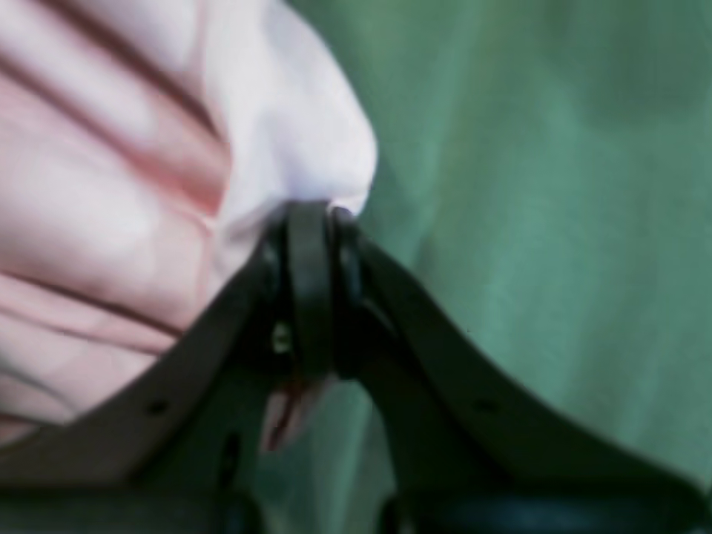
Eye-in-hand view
sensor-to-point at (575, 134) distance (centimeters) = 15.1
distance camera to the point at (544, 207) (centimeters) = 15.1
the table at pixel (554, 222) to the point at (595, 357) dist (centimeters) = 5.0
how much farther the table at pixel (554, 222) is than the point at (320, 260) (centimeters) = 5.5
distance from the shirt at pixel (35, 186) to the point at (263, 300) (centimeters) = 11.1
the point at (263, 300) vs the point at (94, 110) nearer = point at (263, 300)
the shirt at pixel (35, 186) distance from viewpoint (centimeters) = 13.5
